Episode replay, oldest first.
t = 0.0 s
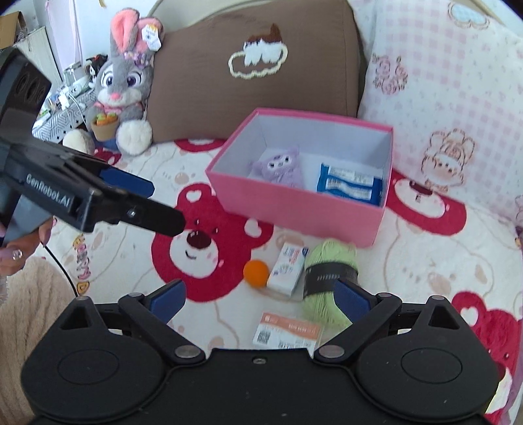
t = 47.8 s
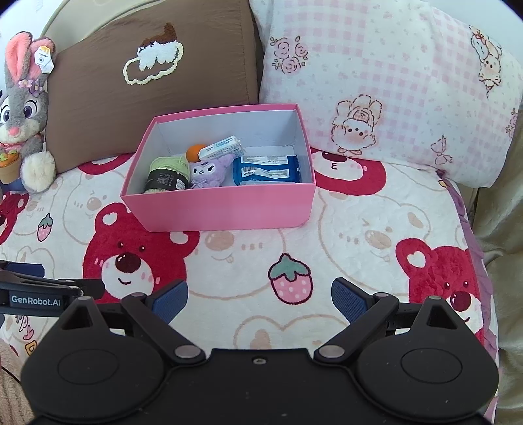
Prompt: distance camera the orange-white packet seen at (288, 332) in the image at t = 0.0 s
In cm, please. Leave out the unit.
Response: 29.4

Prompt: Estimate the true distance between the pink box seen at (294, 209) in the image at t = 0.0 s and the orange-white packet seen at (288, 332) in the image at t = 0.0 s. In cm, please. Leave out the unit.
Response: 17.9

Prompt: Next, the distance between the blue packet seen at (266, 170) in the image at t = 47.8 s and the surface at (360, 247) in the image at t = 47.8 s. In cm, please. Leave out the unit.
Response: 21.8

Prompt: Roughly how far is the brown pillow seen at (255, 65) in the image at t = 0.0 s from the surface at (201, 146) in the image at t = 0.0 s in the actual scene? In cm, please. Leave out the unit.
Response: 27.4

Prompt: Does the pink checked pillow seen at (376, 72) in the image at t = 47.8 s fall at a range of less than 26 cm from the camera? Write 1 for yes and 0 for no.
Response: 0

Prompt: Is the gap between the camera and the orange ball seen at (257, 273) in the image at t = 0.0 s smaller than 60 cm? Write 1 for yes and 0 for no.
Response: 1

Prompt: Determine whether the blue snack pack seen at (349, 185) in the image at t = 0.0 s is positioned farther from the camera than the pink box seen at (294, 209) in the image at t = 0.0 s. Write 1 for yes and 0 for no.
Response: 1

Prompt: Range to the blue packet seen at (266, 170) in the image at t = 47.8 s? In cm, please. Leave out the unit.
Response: 44.5

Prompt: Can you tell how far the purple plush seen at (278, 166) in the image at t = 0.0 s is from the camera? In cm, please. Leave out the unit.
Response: 46.4

